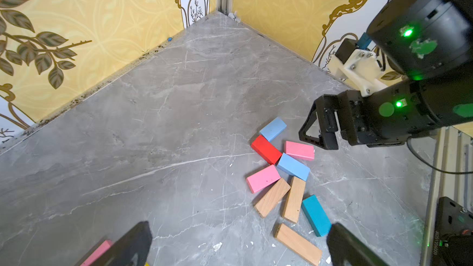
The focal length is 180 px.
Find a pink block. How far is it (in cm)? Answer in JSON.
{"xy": [262, 179], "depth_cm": 34.4}
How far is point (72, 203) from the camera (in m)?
0.305
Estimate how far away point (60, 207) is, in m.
0.301
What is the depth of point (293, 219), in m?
0.316
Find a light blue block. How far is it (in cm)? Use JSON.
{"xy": [289, 165], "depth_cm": 36.2}
